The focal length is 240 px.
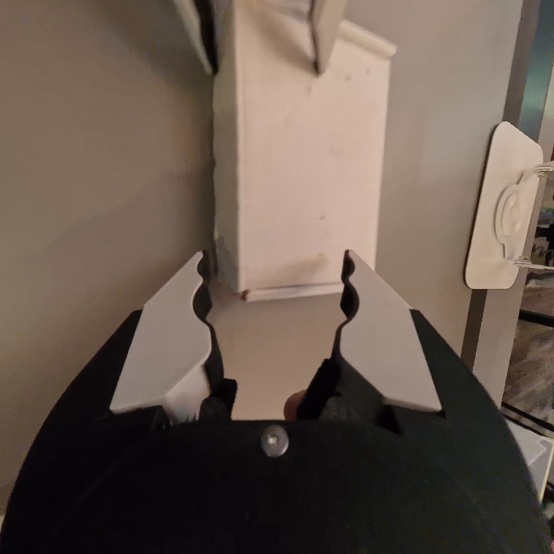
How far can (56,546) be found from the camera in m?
0.037

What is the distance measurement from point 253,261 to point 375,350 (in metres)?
0.083

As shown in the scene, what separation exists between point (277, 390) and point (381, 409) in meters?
0.181

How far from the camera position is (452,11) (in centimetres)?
24.5

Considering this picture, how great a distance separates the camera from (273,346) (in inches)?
8.52

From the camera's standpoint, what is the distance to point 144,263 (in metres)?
0.159

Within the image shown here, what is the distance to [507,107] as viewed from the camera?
320 mm

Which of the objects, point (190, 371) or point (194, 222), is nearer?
point (190, 371)

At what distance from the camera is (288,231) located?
0.143 m

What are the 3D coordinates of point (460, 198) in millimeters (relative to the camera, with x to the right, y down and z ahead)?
(234, -101, 307)

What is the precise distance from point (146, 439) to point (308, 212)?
129mm

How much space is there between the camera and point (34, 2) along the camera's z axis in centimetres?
11.7

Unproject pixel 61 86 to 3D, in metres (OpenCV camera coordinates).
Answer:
(-0.115, -0.101, 0.127)

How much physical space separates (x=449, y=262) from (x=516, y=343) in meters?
3.131

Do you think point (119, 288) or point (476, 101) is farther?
point (476, 101)

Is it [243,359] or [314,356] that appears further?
[314,356]

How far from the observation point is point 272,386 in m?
0.223

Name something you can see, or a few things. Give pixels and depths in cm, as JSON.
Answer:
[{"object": "mailer box", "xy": [304, 173], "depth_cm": 14.1}]
